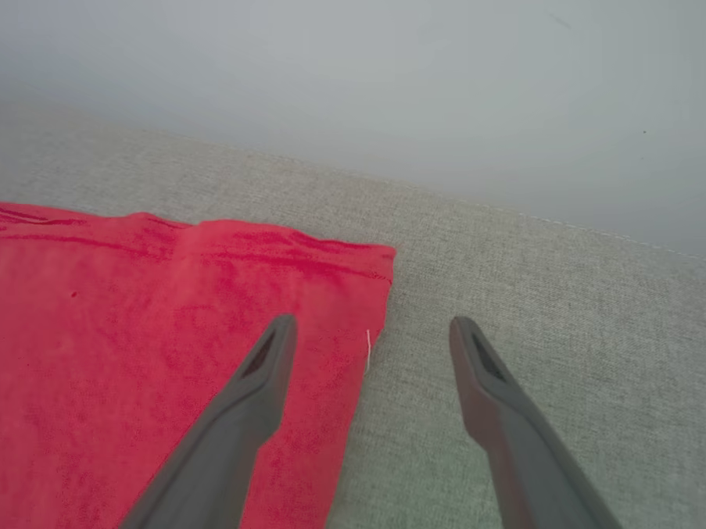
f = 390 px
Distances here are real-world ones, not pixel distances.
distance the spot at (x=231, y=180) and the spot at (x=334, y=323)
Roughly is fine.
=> 11 cm
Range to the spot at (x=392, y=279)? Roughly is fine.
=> 19 cm
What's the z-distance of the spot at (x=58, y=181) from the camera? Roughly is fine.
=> 22 cm
